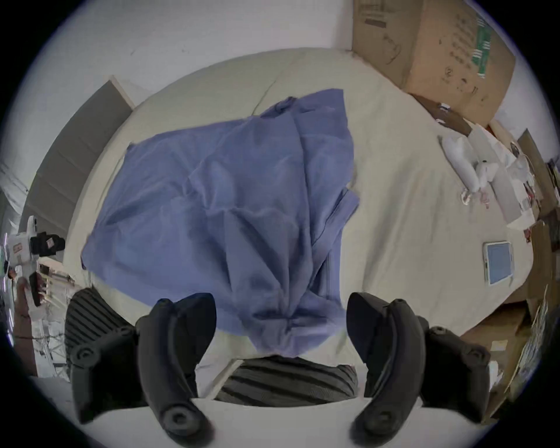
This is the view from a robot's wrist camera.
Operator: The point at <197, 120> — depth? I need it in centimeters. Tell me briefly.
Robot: The depth of the point at <197, 120> is 31.9 cm.
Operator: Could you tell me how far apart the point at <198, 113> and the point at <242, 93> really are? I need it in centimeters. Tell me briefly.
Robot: Taking depth into account, the point at <198, 113> and the point at <242, 93> are 12.7 cm apart.
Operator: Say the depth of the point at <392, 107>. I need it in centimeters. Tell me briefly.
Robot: The point at <392, 107> has a depth from the camera of 26.1 cm.
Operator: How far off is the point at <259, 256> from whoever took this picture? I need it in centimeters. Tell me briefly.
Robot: In this image, the depth of the point at <259, 256> is roughly 18.1 cm.
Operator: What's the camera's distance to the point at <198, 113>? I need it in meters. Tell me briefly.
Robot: The point at <198, 113> has a depth from the camera of 0.336 m.
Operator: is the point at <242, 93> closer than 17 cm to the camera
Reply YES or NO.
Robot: NO
